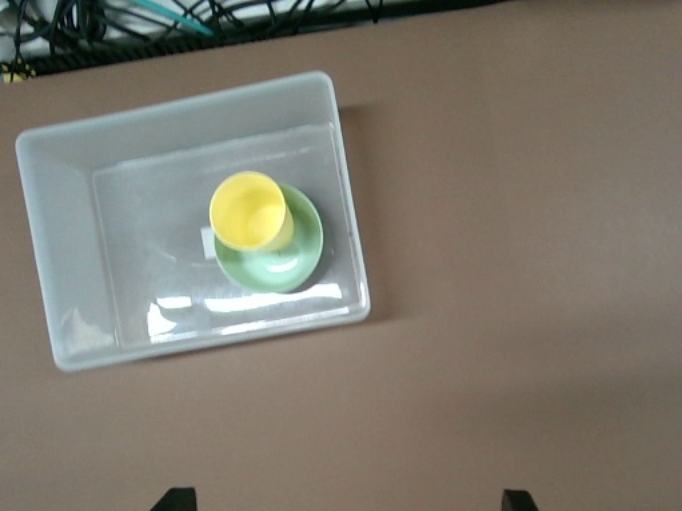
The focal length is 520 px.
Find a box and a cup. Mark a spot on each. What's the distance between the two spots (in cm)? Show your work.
Box: pixel (63, 240), depth ≈ 54.8 cm
Cup: pixel (246, 211), depth ≈ 52.1 cm
Gap across the image ≈ 20.5 cm
Depth gap = 54.8 - 52.1 = 2.7 cm
Distance = √(gap across the image² + depth gap²) = √(20.5² + 2.7²) = 20.7 cm
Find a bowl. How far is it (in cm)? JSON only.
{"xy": [287, 263], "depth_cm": 59.3}
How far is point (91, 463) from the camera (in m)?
0.609
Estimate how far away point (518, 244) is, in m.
0.583
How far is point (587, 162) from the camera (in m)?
0.577
